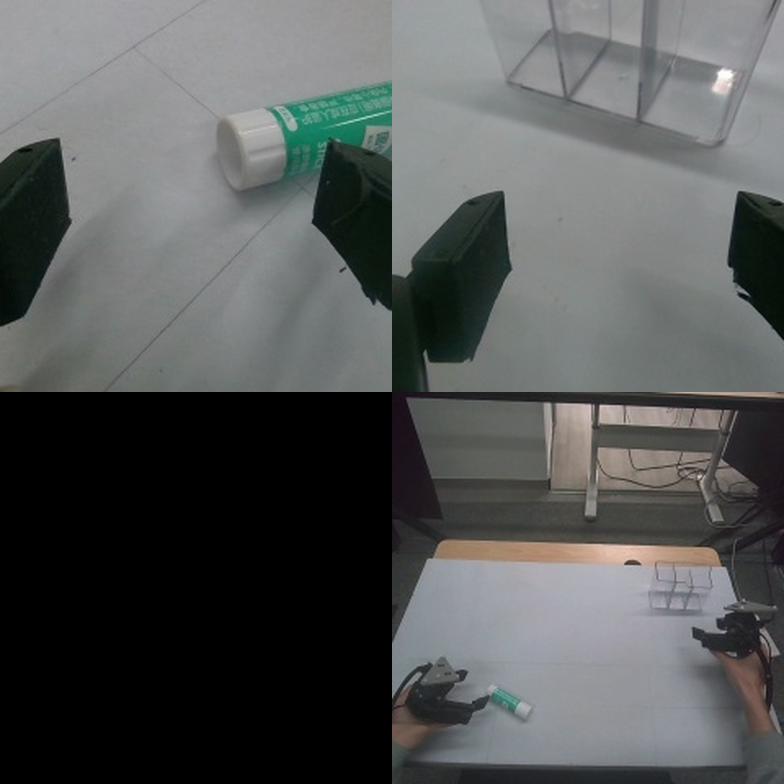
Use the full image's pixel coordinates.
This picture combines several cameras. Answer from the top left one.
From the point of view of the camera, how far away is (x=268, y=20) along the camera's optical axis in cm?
16.7

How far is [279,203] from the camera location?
129 millimetres

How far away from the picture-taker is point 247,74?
152mm

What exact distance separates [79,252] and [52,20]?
110 mm

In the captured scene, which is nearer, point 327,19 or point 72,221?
point 72,221

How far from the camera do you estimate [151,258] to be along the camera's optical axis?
11.5cm

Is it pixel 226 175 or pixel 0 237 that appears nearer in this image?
pixel 0 237

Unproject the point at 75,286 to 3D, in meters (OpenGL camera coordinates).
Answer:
(-0.038, -0.029, -0.109)

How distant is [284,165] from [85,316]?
0.077 m

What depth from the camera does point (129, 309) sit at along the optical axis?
108mm

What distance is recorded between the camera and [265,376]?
105 mm

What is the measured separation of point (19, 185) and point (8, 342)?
5.5 centimetres

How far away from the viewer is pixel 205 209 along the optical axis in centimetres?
12.5

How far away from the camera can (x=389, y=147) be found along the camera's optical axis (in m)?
0.123

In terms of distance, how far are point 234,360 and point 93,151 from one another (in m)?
0.085

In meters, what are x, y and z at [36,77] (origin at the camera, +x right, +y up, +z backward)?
(-0.066, 0.049, -0.141)

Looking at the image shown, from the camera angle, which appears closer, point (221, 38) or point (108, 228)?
point (108, 228)
